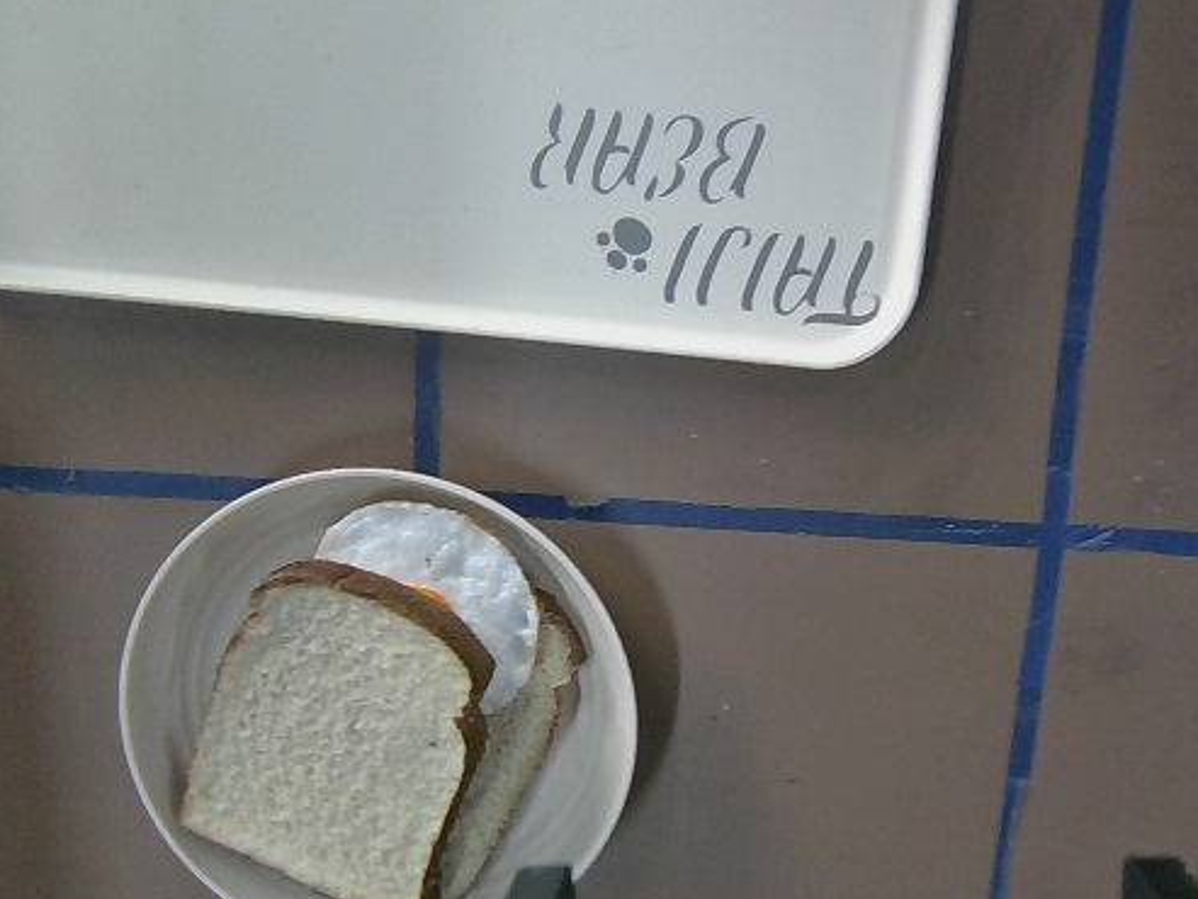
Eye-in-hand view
**Question:** I'm trying to figure out the layout here. Is the fried egg on the left or the right of the plate near (190, 611) in the photo?
1. right
2. left
**Answer:** 1

**Question:** left or right: which way must the bread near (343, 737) shift to be centred horizontally in the frame?
1. left
2. right
**Answer:** 2

**Question:** From what you can see on screen, is the bread up or down from the fried egg?
1. down
2. up
**Answer:** 1

**Question:** Is the bread more than 0.04m in width?
1. Yes
2. No
**Answer:** 1

